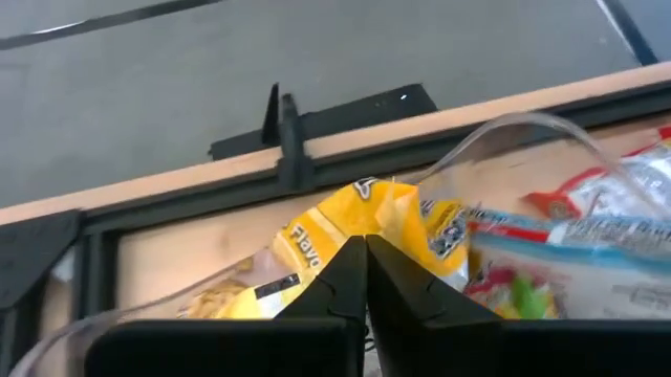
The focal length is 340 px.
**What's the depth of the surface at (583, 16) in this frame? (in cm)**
Approximately 137.9 cm.

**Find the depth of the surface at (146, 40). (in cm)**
It's 154.7 cm away.

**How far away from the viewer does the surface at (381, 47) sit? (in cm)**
140.1 cm, roughly.

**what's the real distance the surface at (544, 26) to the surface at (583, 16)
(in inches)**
Close to 6.6 in.

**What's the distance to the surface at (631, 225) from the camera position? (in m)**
The depth is 0.113 m.

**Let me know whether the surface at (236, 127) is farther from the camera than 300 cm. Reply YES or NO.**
NO

